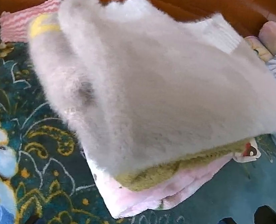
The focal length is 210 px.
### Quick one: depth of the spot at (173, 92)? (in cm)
That's 11.9cm.

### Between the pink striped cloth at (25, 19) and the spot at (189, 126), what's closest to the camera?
That would be the spot at (189, 126).

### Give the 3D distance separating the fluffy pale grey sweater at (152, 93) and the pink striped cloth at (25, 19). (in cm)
It's about 37.8cm.

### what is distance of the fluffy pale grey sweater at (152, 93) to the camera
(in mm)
About 110mm.

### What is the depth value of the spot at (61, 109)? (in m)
It's roughly 0.130m from the lens.

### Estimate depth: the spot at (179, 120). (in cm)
Depth: 11.5cm.

